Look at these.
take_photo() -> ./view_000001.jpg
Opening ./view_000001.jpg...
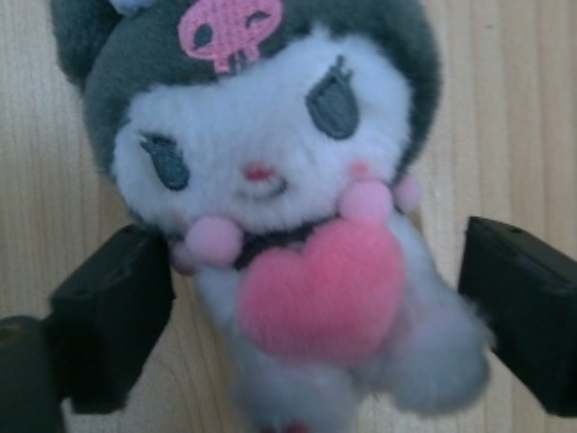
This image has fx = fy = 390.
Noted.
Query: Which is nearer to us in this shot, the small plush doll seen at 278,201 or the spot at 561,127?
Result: The small plush doll seen at 278,201.
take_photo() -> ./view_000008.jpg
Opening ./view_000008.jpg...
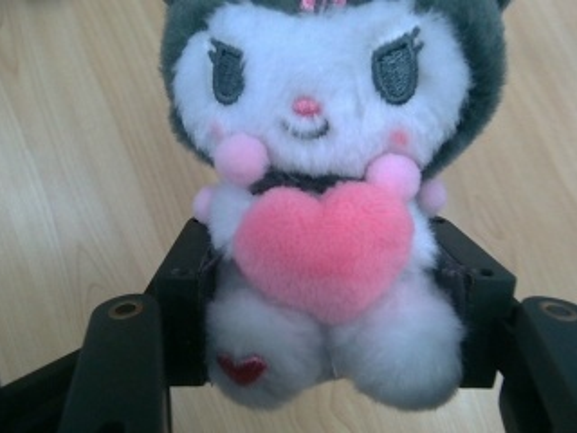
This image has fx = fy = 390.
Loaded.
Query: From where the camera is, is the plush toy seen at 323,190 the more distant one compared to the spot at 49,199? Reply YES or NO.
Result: NO.
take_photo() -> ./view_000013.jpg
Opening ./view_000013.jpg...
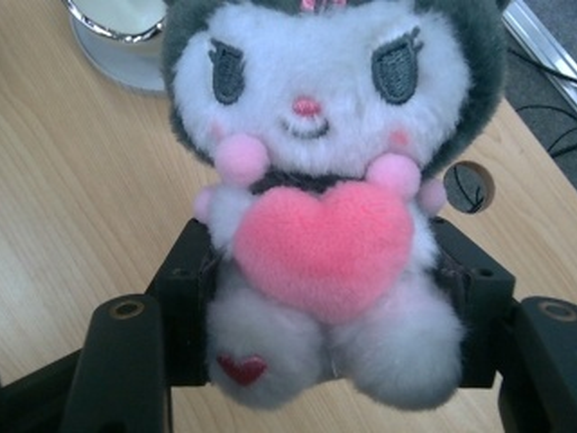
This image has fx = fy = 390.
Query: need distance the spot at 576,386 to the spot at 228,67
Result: 0.074 m.
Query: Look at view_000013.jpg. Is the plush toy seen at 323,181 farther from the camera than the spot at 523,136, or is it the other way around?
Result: The spot at 523,136.
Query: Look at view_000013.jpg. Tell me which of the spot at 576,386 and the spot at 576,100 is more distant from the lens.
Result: The spot at 576,100.
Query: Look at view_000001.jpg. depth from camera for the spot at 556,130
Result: 0.120 m.
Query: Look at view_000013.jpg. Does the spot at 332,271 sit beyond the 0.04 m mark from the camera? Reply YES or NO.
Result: YES.
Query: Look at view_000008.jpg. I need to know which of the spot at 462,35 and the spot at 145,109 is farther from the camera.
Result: The spot at 145,109.
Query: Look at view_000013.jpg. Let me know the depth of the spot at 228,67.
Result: 0.074 m.
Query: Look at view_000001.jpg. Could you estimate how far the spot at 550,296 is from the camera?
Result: 0.066 m.
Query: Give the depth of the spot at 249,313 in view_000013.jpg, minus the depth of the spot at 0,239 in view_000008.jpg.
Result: -0.205 m.
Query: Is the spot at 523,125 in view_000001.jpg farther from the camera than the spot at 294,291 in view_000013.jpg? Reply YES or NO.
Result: YES.
